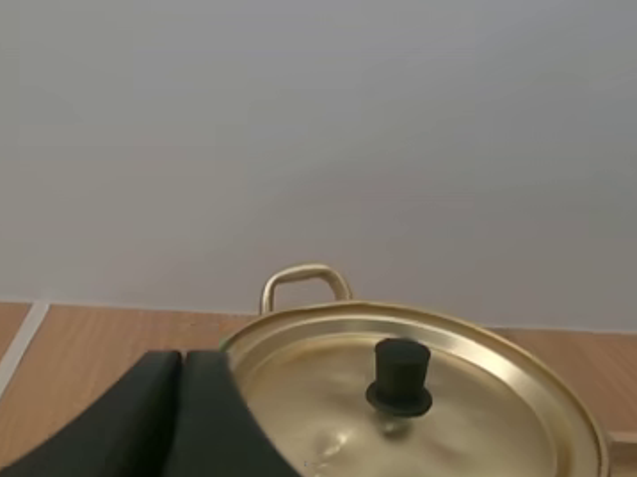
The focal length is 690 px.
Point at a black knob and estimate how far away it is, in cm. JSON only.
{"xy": [395, 392], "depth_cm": 28.6}
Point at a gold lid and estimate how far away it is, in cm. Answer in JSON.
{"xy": [493, 472], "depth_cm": 26.2}
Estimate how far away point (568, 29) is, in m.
0.433
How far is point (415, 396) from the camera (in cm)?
28.8
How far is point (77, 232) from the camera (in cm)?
49.0
